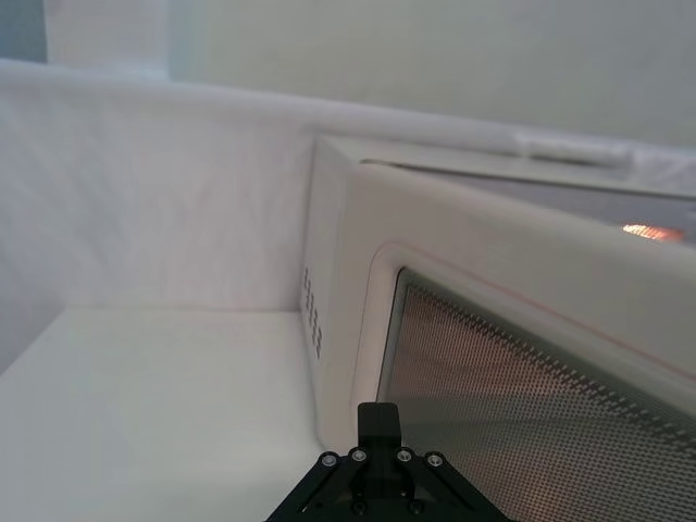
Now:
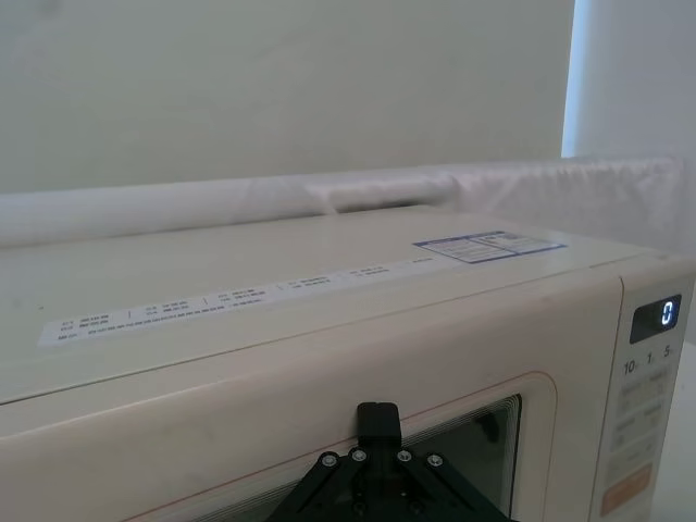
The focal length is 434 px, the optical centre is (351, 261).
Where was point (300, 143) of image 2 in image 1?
[503, 104]
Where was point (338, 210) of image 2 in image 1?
[531, 156]
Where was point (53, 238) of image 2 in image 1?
[352, 135]
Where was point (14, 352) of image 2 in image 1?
[417, 161]
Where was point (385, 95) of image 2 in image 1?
[580, 76]
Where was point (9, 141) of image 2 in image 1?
[321, 71]
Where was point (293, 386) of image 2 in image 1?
[557, 196]
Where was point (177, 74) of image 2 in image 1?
[431, 39]
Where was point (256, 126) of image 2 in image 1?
[474, 86]
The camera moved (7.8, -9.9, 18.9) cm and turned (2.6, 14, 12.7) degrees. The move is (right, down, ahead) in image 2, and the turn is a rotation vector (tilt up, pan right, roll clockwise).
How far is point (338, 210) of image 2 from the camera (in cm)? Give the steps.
Match in image 1: (531, 156)
Lens distortion: small
Corrected for the turn = (531, 156) rotated by (-2.6, -14, -12.7) degrees = (393, 159)
Parallax in x = 393 - 338 = 55 px
Pixels from centre = 393 - 351 = 42 px
Depth = (focal length × move right - pixels from centre × move ahead) / parallax = (434 × 7.8 - 42 × 18.9) / 55 = (3385.2 - 793.8) / 55 = 2591.4 / 55 = 47.1 cm
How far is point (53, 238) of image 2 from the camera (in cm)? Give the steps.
Match in image 1: (352, 135)
Lens distortion: small
Corrected for the turn = (352, 135) rotated by (-2.6, -14, -12.7) degrees = (219, 167)
Parallax in x = 219 - 53 = 166 px
Pixels from centre = 219 - 351 = -132 px
Depth = (focal length × move right - pixels from centre × move ahead) / parallax = (434 × 7.8 - (-132) × 18.9) / 166 = (3385.2 - (-2494.8)) / 166 = 5880 / 166 = 35.4 cm
